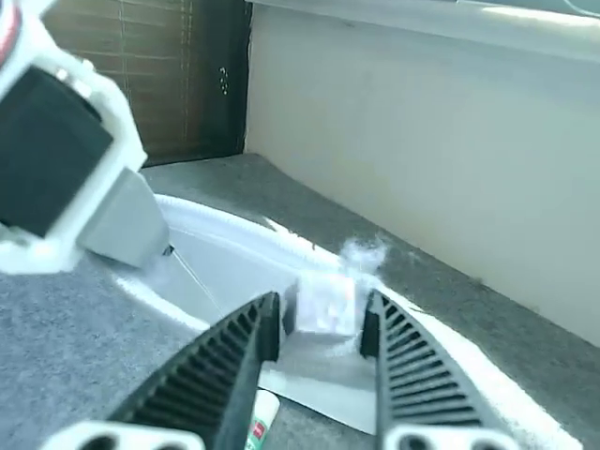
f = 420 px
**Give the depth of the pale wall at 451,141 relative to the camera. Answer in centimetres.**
Roughly 46.6 cm

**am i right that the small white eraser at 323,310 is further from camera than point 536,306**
Nope

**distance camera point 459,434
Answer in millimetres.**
Roughly 75 mm

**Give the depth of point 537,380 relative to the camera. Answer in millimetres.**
Roughly 352 mm

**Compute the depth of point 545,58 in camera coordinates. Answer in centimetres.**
Roughly 37.9 cm

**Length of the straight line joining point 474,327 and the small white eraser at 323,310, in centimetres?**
Roughly 32.6 cm

